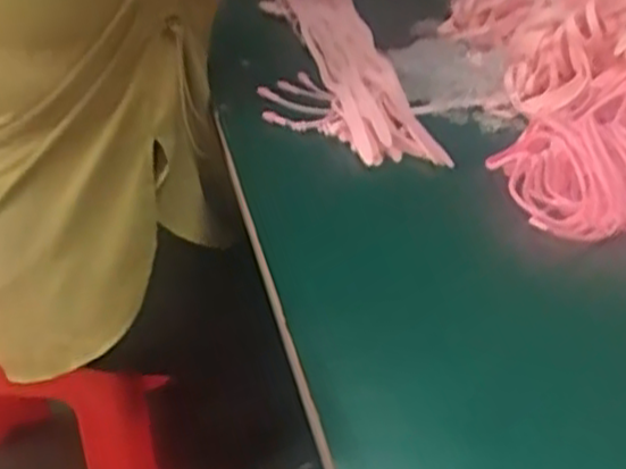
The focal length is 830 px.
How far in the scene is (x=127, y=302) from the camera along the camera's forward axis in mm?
1152

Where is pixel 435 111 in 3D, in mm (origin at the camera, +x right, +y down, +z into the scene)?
(126, -126, 851)

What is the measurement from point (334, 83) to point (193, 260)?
247mm

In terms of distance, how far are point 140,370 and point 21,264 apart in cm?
19.8

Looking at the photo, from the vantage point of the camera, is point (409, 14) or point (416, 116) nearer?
point (416, 116)

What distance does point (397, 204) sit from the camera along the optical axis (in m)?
0.714

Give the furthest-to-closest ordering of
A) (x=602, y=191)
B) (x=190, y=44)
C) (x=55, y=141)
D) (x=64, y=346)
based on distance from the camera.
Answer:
1. (x=64, y=346)
2. (x=190, y=44)
3. (x=55, y=141)
4. (x=602, y=191)

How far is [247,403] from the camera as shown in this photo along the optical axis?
3.647ft

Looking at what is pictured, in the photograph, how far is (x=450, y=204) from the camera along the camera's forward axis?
0.721m

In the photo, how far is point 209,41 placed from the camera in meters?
0.927

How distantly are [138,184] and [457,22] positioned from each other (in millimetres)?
446

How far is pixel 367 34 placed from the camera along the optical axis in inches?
39.88

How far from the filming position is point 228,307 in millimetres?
994

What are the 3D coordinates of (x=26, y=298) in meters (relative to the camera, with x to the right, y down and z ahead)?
(-0.377, 0.084, 1.118)

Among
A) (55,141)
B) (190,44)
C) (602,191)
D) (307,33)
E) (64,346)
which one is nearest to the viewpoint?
(602,191)

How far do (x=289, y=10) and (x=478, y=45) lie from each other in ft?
0.859

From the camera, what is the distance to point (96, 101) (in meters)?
0.833

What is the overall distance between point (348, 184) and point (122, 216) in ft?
1.129

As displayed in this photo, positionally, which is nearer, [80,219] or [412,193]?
[412,193]

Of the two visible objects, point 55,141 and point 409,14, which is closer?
point 55,141

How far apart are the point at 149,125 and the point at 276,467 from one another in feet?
1.921

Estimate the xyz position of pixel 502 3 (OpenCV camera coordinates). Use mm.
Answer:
(230, -280, 998)

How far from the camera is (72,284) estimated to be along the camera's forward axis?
1.087 metres
